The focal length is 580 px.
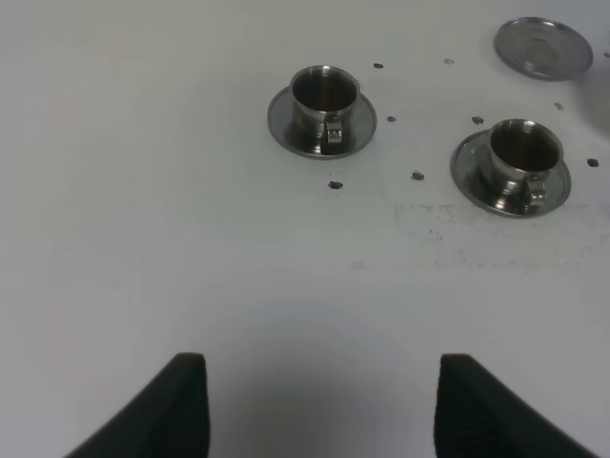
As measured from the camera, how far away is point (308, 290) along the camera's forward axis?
0.424 metres

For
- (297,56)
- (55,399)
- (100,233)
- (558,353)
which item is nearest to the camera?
(55,399)

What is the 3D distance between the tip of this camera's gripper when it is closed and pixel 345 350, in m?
0.279

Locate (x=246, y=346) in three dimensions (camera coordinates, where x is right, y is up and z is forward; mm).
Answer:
(-44, -78, 395)

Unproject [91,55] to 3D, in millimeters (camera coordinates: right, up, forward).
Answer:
(-213, 171, 566)

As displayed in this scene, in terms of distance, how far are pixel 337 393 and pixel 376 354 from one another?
40mm

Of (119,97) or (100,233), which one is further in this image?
(119,97)

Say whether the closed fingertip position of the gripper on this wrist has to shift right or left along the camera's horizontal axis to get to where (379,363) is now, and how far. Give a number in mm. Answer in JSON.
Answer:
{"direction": "right", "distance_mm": 44}

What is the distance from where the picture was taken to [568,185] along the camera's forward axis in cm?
49.1

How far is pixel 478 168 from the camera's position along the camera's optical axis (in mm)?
490

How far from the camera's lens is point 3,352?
1.249 feet

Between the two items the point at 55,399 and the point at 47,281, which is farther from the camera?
the point at 47,281

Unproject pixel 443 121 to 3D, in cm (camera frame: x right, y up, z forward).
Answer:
(12.4, 10.3, 54.1)

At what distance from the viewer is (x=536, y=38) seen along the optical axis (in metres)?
0.616

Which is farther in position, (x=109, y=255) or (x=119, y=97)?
(x=119, y=97)

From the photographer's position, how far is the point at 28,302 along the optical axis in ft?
1.326

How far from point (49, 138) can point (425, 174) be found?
32.4cm

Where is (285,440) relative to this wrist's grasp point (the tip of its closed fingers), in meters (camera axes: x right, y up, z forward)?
(-0.019, -0.098, 0.235)

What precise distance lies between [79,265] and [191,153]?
5.34 inches

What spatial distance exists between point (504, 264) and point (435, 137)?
0.142 m

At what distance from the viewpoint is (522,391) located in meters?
0.387

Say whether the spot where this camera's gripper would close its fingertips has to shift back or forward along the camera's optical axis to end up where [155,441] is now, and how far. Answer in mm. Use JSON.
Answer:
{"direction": "back", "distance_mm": 37}

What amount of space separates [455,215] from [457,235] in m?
0.020

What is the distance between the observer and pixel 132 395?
0.368 m

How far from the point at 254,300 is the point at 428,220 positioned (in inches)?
6.21

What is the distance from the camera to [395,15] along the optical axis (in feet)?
2.086

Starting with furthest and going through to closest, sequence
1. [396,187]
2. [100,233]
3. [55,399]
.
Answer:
[396,187]
[100,233]
[55,399]
